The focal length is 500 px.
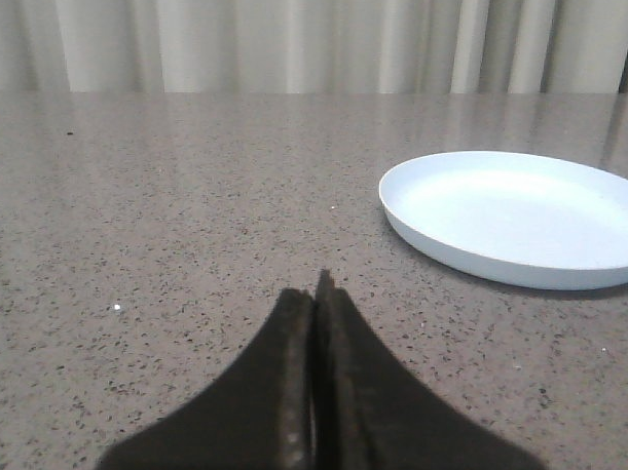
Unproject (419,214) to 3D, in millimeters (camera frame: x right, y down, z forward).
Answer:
(75, -14, 357)

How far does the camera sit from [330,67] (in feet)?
2.37

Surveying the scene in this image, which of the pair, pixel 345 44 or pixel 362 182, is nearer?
pixel 362 182

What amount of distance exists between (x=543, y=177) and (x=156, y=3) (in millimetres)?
542

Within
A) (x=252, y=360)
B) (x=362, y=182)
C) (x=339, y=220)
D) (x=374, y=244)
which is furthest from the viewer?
(x=362, y=182)

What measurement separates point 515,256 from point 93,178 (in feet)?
1.08

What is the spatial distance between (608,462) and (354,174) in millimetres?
291

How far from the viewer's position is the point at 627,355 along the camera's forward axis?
0.748 feet

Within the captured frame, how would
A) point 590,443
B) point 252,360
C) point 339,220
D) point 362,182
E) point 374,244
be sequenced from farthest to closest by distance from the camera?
point 362,182 → point 339,220 → point 374,244 → point 590,443 → point 252,360

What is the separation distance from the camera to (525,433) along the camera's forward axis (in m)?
0.19

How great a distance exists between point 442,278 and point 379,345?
0.20m

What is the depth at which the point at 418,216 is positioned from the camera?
35.7 centimetres

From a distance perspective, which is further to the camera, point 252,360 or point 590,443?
point 590,443

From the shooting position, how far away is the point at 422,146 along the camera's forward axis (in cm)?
50.3

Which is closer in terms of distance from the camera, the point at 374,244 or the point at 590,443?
the point at 590,443

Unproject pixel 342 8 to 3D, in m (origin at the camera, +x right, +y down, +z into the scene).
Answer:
(0.040, -0.314, 0.688)

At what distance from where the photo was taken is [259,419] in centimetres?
6.8

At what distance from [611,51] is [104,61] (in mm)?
711

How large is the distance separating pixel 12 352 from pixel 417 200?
0.27 meters

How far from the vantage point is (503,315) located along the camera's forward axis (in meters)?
0.26

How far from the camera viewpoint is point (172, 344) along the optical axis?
0.769ft

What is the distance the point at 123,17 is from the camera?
2.251ft

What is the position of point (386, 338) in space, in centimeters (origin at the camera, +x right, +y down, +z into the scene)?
(3.4, 4.8, 23.8)
